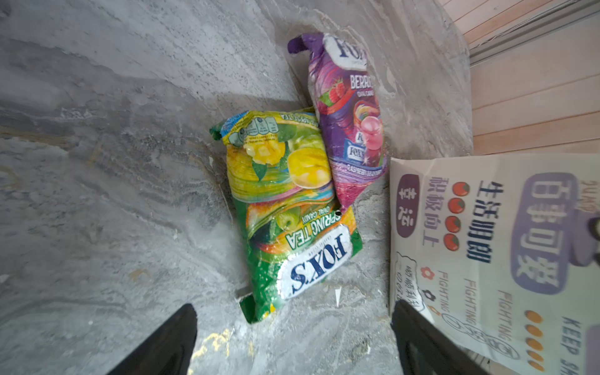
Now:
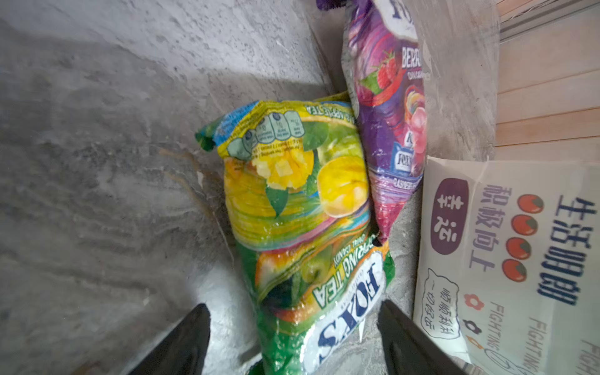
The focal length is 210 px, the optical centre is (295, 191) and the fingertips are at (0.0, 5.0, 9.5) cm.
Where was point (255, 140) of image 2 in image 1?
[245, 133]
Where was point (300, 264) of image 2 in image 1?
[275, 214]
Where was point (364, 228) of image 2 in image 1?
[328, 202]
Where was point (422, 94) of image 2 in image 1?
[375, 107]
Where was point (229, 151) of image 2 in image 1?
[229, 140]
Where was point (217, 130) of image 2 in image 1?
[222, 126]
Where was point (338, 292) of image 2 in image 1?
[306, 242]
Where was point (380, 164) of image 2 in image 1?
[335, 154]
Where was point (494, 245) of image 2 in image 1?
[438, 224]
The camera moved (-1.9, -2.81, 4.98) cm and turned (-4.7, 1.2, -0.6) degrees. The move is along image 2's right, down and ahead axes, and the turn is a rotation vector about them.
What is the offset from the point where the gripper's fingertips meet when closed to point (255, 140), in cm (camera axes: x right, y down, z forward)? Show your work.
Same point in image 1: (245, 133)
Lens distortion: small, but non-square pixels can throw off triangulation
Estimated depth: about 8.5 cm
Right of the camera = (x - centre x) * depth / focal length = (255 - 295) * 8.5 / 210 = -1.6 cm
Down from the camera = (y - centre y) * depth / focal length = (140 - 191) * 8.5 / 210 = -2.1 cm
From the fingertips = (right, down, depth) - fingertips = (-1.6, -2.1, 8.5) - (0.0, 5.0, 9.5) = (-1.6, -7.1, -1.0) cm
Would closing now pinch that exact spot? no
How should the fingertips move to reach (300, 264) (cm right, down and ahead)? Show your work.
Same point in image 1: (275, 214)
Lens distortion: small
Without the rotation = (275, 214) rotated by (4.7, -1.2, 0.6) degrees = (271, 196)
Shift in y = 196 - 264 = -68 px
Pixels from centre = 196 - 191 = 5 px
Depth = (focal length * move down - pixels from centre * move ahead) / shift = (210 * (-2.81) - 5 * 4.98) / (-68) = (-590.1 - 24.9) / (-68) = -615 / (-68) = 9.0 cm
Right of the camera: about 0.2 cm
Down from the camera: about 2.9 cm
From the fingertips = (right, down, depth) - fingertips = (0.2, 2.9, 9.0) - (0.0, 5.0, 9.5) = (0.2, -2.1, -0.5) cm
Would closing now pinch that exact spot? no
